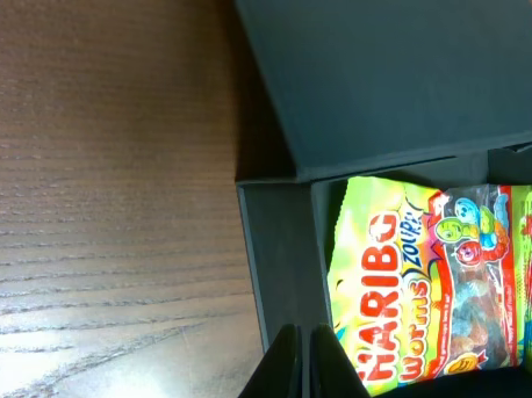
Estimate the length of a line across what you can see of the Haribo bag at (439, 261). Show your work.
Physical size: about 12.4 cm
Opposite edges: (433, 377), (443, 191)
Apparent size = sqrt((443 - 433)^2 + (377 - 191)^2) = 186 px
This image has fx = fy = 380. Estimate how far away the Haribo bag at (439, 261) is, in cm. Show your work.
Distance from the camera = focal length * physical size / apparent size = 380 * 12.4 / 186 = 25.3 cm
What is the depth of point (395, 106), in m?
0.159
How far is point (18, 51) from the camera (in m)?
0.158
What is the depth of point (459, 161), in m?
0.271
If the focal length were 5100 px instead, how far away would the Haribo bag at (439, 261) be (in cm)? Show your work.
Distance from the camera = focal length * physical size / apparent size = 5100 * 12.4 / 186 = 340.0 cm
